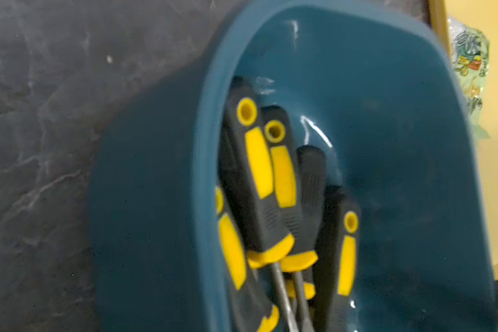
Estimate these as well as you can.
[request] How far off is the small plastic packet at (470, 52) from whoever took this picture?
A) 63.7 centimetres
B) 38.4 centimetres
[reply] B)
